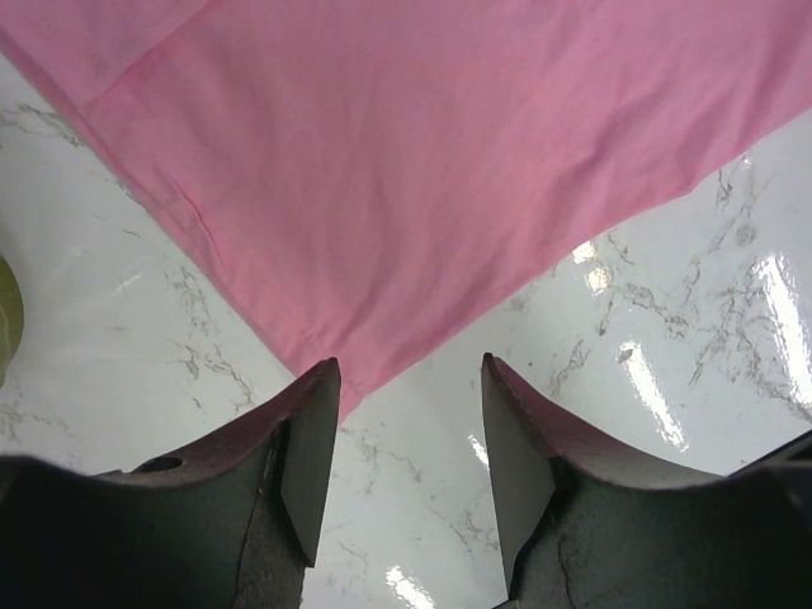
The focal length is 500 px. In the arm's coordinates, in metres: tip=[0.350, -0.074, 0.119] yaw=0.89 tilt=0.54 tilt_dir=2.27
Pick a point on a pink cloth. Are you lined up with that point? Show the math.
Pink cloth: at (371, 165)
Where the gripper would land: (385, 270)
Error right in the picture ~ -0.005 m
Error up in the picture ~ 0.051 m
Picture right, in the arm's axes = (cos(yaw), sin(yaw)) = (cos(0.89), sin(0.89)) = (0.629, 0.777)
Picture up, in the arm's axes = (-sin(yaw), cos(yaw)) = (-0.777, 0.629)
Move = error right * picture right + error up * picture up = -0.005 * (0.629, 0.777) + 0.051 * (-0.777, 0.629) = (-0.043, 0.028) m
New position = tip + move = (0.350, -0.074) + (-0.043, 0.028) = (0.307, -0.046) m
Distance to move = sqrt((-0.043)**2 + 0.028**2) = 0.051 m
Lined up (within 0.02 m)? 0.051 >= 0.02, so no
